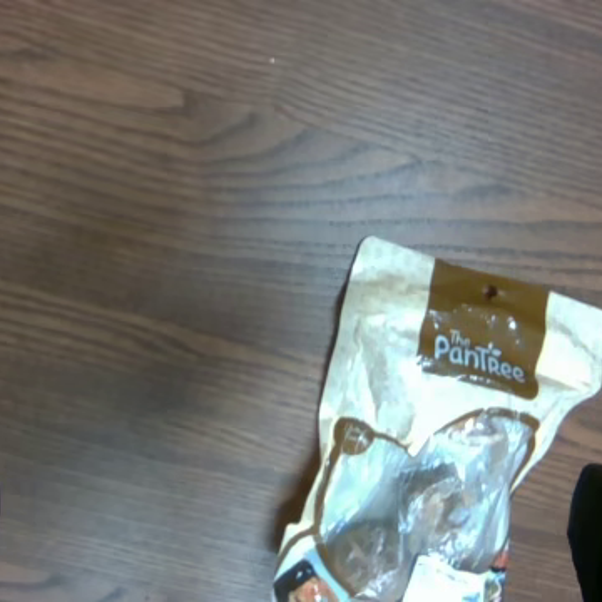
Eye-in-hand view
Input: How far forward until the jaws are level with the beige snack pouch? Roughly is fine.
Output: 0.18 m
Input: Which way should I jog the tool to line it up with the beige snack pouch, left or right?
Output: Right
